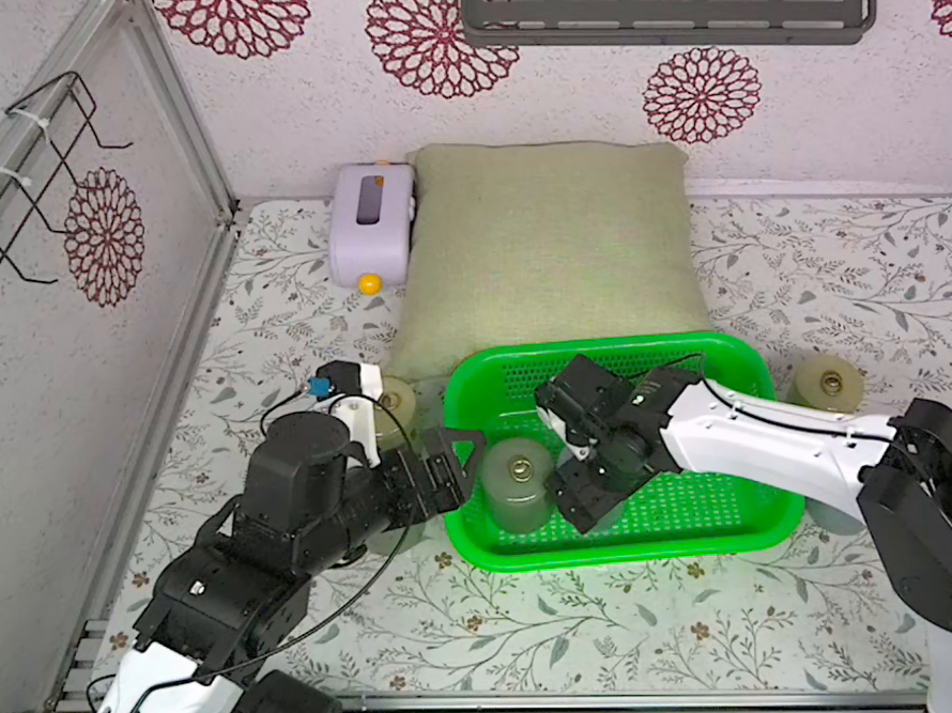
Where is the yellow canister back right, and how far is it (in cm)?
(828, 382), 92.2 cm
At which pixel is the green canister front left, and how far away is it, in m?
(516, 474), 0.848 m
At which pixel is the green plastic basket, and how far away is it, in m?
(489, 387), 0.938 m
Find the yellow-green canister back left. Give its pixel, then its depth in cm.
(398, 402), 90.6 cm
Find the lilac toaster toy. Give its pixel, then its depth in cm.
(373, 206), 109.8 cm
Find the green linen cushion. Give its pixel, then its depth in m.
(552, 239), 1.039 m
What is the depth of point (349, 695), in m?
0.812
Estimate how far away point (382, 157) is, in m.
1.211
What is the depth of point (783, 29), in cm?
96.0
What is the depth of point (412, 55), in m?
1.096
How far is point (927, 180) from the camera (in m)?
1.267
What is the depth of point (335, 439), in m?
0.561
